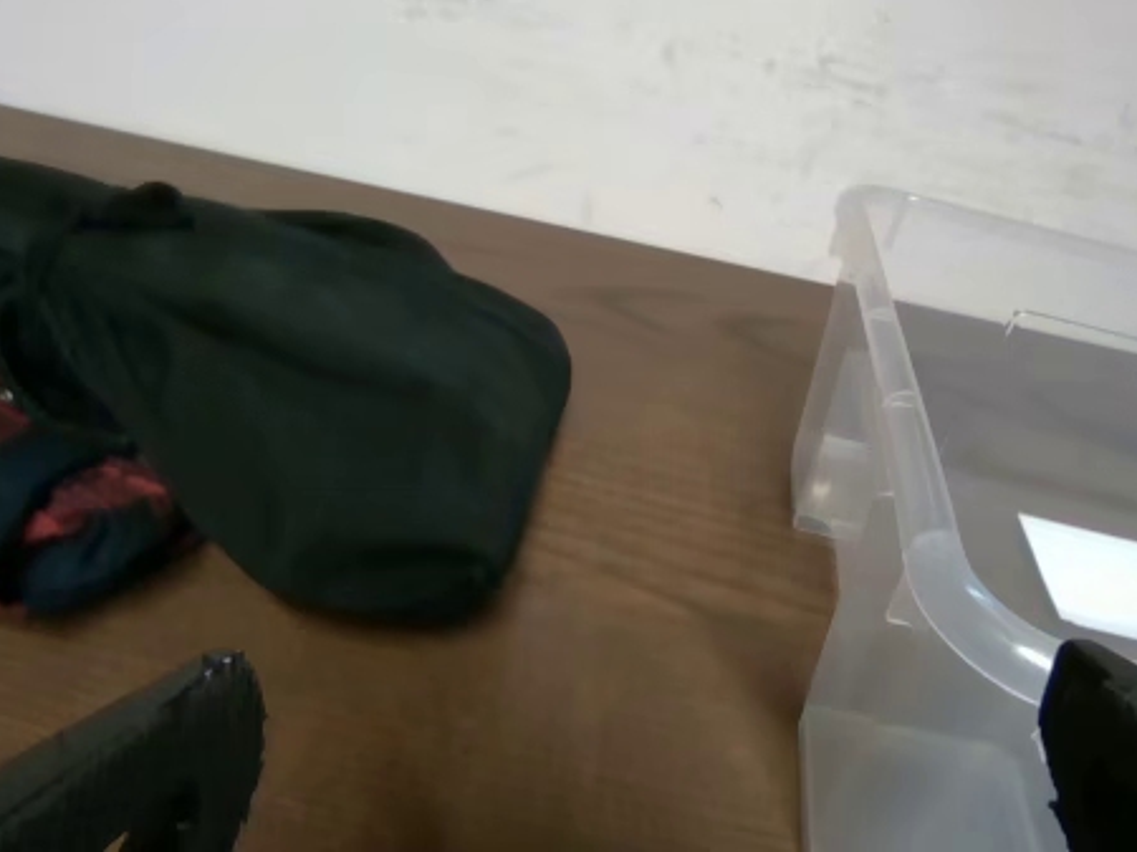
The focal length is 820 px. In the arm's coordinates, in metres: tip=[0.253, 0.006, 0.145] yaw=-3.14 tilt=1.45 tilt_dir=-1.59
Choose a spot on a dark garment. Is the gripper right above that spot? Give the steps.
Dark garment: at (329, 385)
Where the gripper would land: below the image
Gap right in the image ≈ -0.084 m
Gap up in the image ≈ 0.163 m
Image right, in the arm's axes = (cos(yaw), sin(yaw)) = (cos(-3.14), sin(-3.14)) = (-1.000, -0.002)
Image up, in the arm's axes = (-sin(yaw), cos(yaw)) = (0.002, -1.000)
Move = gap right × image right + gap up × image up = -0.084 × (-1.000, -0.002) + 0.163 × (0.002, -1.000) = (0.084, -0.163) m
Target = tip + move = (0.253, 0.006) + (0.084, -0.163) = (0.337, -0.157) m
Length of the move = √(0.084² + (-0.163)²) = 0.183 m
Lined up (within 0.02 m)? 0.183 ≥ 0.02, so no
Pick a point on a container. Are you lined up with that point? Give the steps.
Container: at (1115, 456)
Where the gripper would land: below the image
Gap right in the image ≈ 0.271 m
Gap up in the image ≈ 0.270 m
Image right, in the arm's axes = (cos(yaw), sin(yaw)) = (cos(-3.14), sin(-3.14)) = (-1.000, -0.002)
Image up, in the arm's axes = (-sin(yaw), cos(yaw)) = (0.002, -1.000)
Move = gap right × image right + gap up × image up = 0.271 × (-1.000, -0.002) + 0.270 × (0.002, -1.000) = (-0.270, -0.271) m
Target = tip + move = (0.253, 0.006) + (-0.270, -0.271) = (-0.017, -0.265) m
Length of the move = √((-0.270)² + (-0.271)²) = 0.383 m
Lined up (within 0.02 m)? 0.383 ≥ 0.02, so no
